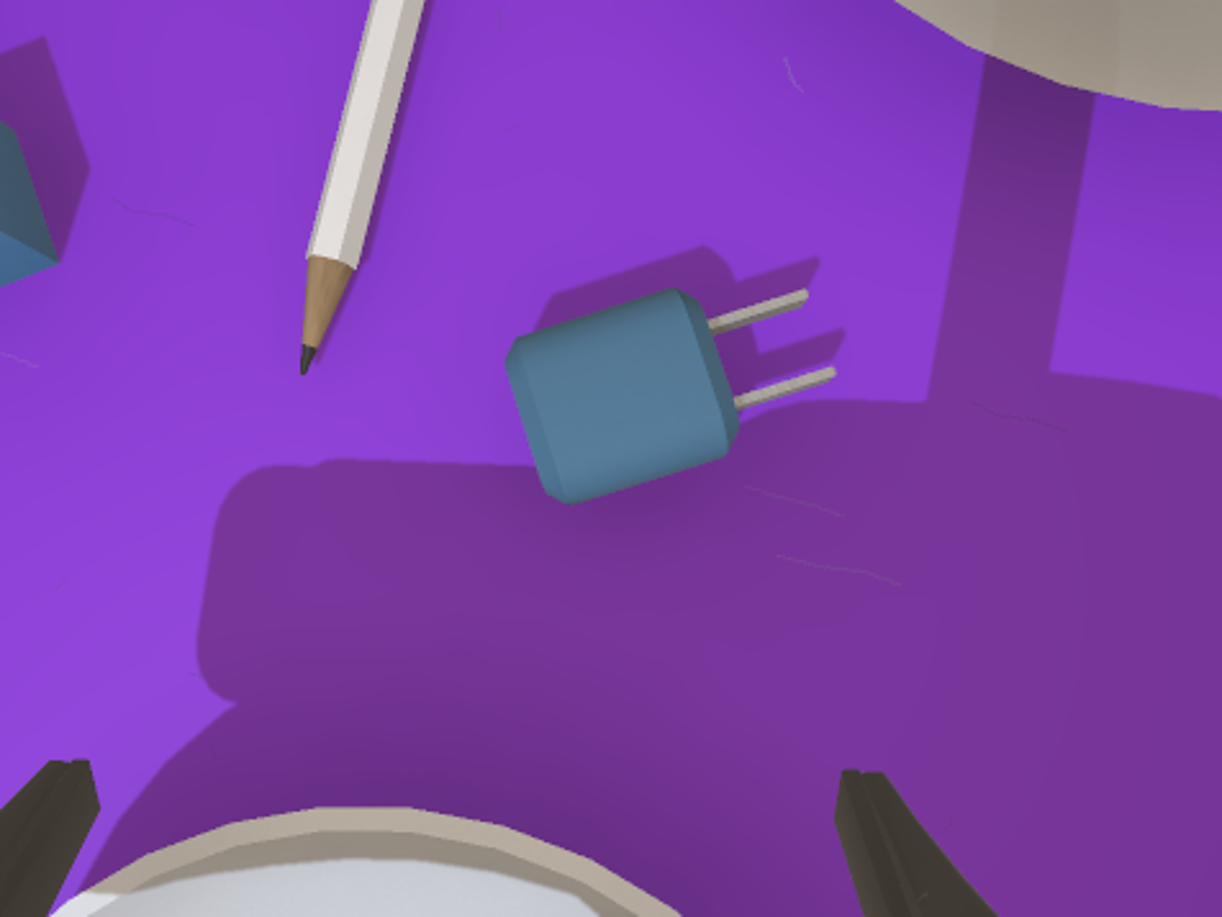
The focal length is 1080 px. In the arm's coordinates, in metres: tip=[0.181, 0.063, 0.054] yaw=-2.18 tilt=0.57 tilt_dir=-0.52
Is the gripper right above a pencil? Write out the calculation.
Pencil: pixel (358, 160)
Where the gripper would land: (498, 734)
Error right in the image ≈ -0.023 m
Error up in the image ≈ 0.095 m
Image right, in the arm's axes = (cos(yaw), sin(yaw)) = (cos(-2.18), sin(-2.18)) = (-0.572, -0.820)
Image up, in the arm's axes = (-sin(yaw), cos(yaw)) = (0.820, -0.572)
Move = error right × image right + error up × image up = -0.023 × (-0.572, -0.820) + 0.095 × (0.820, -0.572) = (0.091, -0.035) m
Target = tip + move = (0.181, 0.063) + (0.091, -0.035) = (0.272, 0.028) m
Length of the move = √(0.091² + (-0.035)²) = 0.097 m
Lined up (within 0.02 m)? 0.097 ≥ 0.02, so no
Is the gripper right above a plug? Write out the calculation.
Plug: pixel (635, 391)
Where the gripper would land: (498, 734)
Error right in the image ≈ 0.022 m
Error up in the image ≈ 0.053 m
Image right, in the arm's axes = (cos(yaw), sin(yaw)) = (cos(-2.18), sin(-2.18)) = (-0.572, -0.820)
Image up, in the arm's axes = (-sin(yaw), cos(yaw)) = (0.820, -0.572)
Move = error right × image right + error up × image up = 0.022 × (-0.572, -0.820) + 0.053 × (0.820, -0.572) = (0.031, -0.048) m
Target = tip + move = (0.181, 0.063) + (0.031, -0.048) = (0.212, 0.015) m
Length of the move = √(0.031² + (-0.048)²) = 0.057 m
Lined up (within 0.02 m)? 0.057 ≥ 0.02, so no
